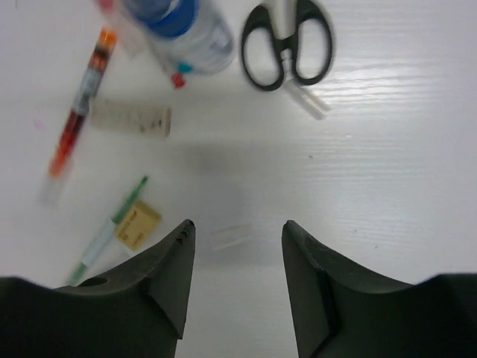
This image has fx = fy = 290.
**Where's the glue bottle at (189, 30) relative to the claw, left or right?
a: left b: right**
a

